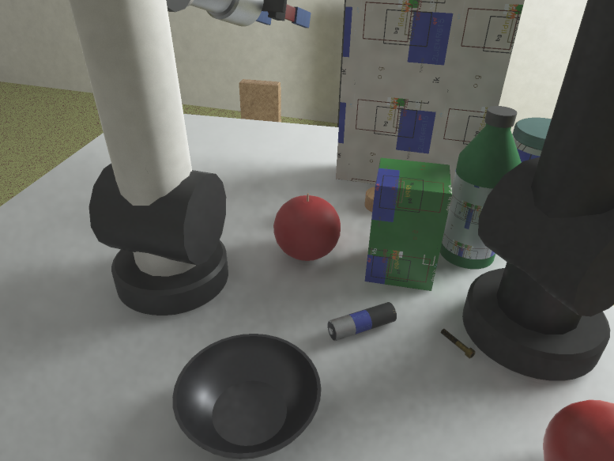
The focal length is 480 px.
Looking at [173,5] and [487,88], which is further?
[487,88]

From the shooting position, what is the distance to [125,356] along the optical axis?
0.462 m

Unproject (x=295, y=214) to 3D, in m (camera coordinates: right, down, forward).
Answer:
(-0.013, -0.018, 0.549)

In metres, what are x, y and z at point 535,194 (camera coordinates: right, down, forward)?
(0.193, -0.030, 0.406)

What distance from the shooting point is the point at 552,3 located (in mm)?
2295

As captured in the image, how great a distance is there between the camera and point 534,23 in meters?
2.359

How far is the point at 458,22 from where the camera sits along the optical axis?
604 mm

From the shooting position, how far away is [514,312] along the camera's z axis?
1.500ft

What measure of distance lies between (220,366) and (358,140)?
419mm

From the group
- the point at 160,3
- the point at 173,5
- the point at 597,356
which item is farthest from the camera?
the point at 173,5

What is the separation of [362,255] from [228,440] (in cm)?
28.9

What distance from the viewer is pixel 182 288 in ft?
1.618

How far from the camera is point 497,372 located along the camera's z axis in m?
0.453

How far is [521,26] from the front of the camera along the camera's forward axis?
2382 millimetres

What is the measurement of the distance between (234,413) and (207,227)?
0.614ft

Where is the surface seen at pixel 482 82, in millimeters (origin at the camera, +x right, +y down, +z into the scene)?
(231, -195, 635)

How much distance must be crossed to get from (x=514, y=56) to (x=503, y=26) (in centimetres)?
213.6

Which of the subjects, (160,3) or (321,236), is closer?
(160,3)

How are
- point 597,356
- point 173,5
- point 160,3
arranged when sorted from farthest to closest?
point 173,5
point 597,356
point 160,3

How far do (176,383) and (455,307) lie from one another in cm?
30.2

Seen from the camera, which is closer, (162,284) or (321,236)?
(162,284)

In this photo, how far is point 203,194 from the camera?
1.560 feet

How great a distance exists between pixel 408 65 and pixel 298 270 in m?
0.315
